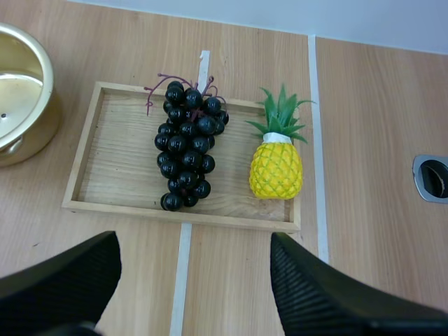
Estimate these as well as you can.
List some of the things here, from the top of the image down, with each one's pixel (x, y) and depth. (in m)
- gold metal pot: [30, 110]; 0.332 m
- black grape bunch: [184, 141]; 0.287 m
- wooden tray: [115, 169]; 0.318 m
- yellow toy pineapple: [276, 171]; 0.280 m

